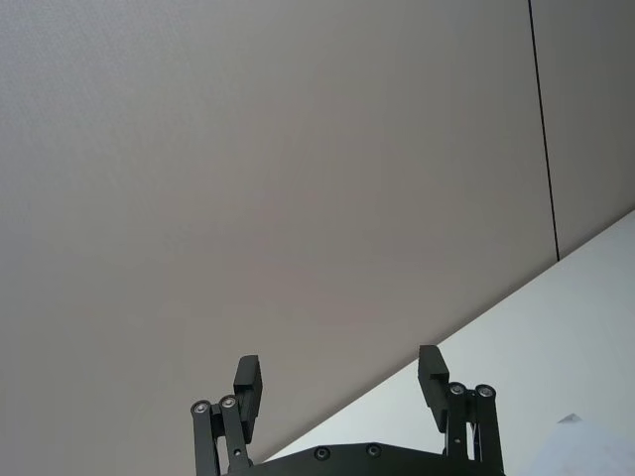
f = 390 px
Compared to the spot at pixel (547, 429), how much farther from the lens is the spot at pixel (571, 137)? Measure in m.
=> 0.277m
Tell me which of the spot at pixel (240, 22) and the spot at pixel (435, 64) is more distant from the lens.
=> the spot at pixel (435, 64)
Can you measure the spot at pixel (547, 429) to the spot at pixel (262, 131)? Measure in m.
=> 0.328m
Find the distance between the spot at pixel (55, 114) and the camera. Measure in m.
=> 0.249m
I'd like the distance from the camera to the spot at pixel (438, 215). Measure in m.
=> 0.463m
What depth would a depth sensor at the camera report for the spot at pixel (262, 131)? Measure in m.
=> 0.326m
Please determine how far apart the spot at pixel (438, 215) and the spot at pixel (571, 137) are. Measure in m.
=> 0.291m
